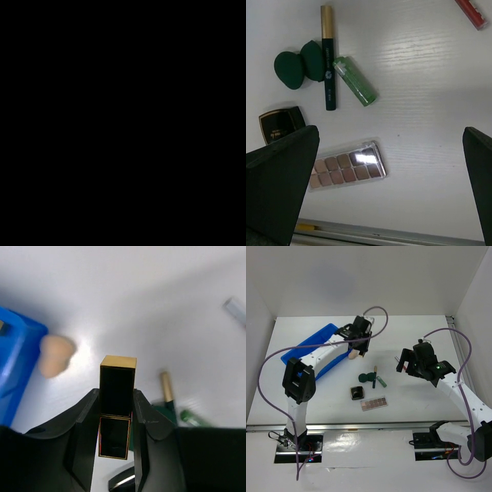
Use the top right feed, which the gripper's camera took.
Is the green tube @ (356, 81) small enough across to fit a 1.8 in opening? yes
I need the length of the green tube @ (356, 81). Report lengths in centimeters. around 6.9 cm
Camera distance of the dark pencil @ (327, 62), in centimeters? around 31.6 cm
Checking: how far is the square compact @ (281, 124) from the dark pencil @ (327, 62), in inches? around 4.5 in
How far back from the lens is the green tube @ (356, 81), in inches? around 12.0 in
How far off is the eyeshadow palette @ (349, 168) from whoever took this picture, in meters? around 0.344 m
